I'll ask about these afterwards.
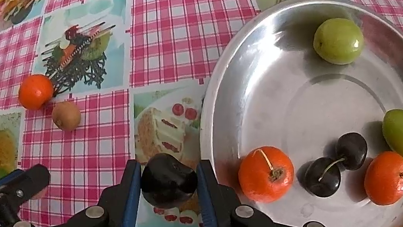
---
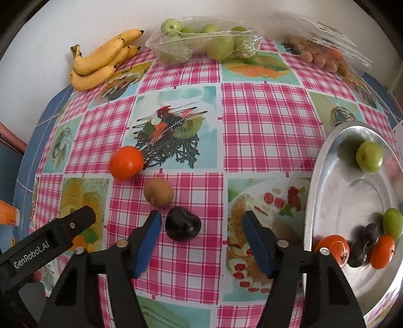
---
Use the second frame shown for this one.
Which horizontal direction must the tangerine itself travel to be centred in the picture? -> Right
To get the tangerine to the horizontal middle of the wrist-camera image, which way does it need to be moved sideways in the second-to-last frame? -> Right
